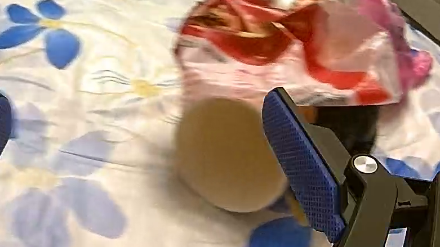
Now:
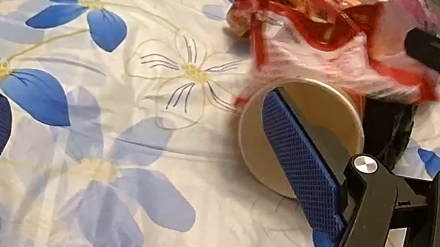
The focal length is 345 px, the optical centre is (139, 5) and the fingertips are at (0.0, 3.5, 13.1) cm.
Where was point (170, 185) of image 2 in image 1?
[104, 194]
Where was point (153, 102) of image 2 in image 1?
[99, 116]
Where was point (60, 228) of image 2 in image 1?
out of view
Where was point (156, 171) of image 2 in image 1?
[94, 181]
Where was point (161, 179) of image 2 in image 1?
[96, 189]
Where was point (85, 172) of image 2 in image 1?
[27, 180]
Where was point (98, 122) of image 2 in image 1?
[44, 135]
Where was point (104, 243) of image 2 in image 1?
[34, 243]
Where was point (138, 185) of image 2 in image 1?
[74, 194]
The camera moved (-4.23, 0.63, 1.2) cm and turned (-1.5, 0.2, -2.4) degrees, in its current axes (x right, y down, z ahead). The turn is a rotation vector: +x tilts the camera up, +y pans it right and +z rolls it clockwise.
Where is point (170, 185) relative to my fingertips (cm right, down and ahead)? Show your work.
Match in image 1: (104, 194)
Lens distortion: too large to triangulate
Depth by eye: about 16.9 cm
Right of the camera: about 1.7 cm
Down from the camera: about 9.8 cm
Offset = (right, down, depth) - fingertips = (1.7, 9.8, 16.9) - (0.0, 3.5, 13.1) = (1.7, 6.3, 3.8) cm
Between the fingers? no
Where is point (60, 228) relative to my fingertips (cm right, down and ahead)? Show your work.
Match in image 1: out of view, so can't triangulate
Depth by eye: about 12.8 cm
Right of the camera: about -3.6 cm
Down from the camera: about 10.1 cm
Offset = (right, down, depth) - fingertips = (-3.6, 10.1, 12.8) - (0.0, 3.5, 13.1) = (-3.6, 6.6, -0.3) cm
Between the fingers? no
